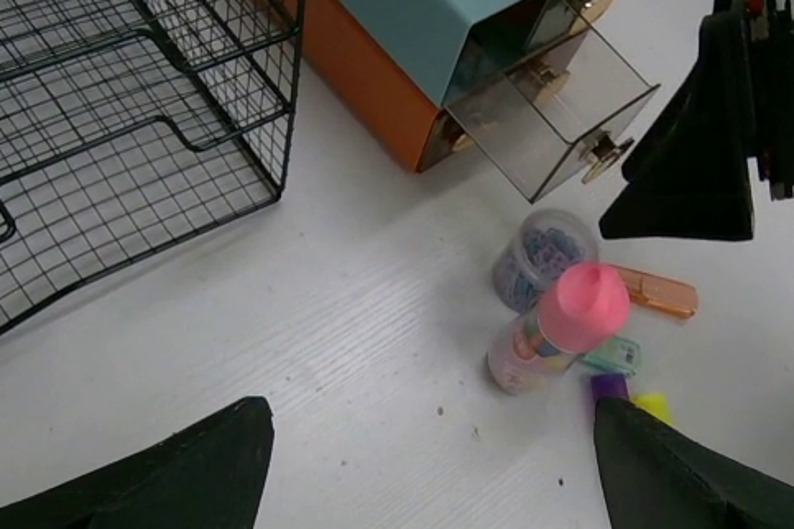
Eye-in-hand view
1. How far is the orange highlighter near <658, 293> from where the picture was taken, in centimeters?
approximately 48.7 centimeters
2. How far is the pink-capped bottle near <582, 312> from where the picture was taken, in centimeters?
approximately 32.5 centimeters
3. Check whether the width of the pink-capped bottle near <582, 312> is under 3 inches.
yes
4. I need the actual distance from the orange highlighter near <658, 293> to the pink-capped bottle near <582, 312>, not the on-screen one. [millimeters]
approximately 187 millimeters
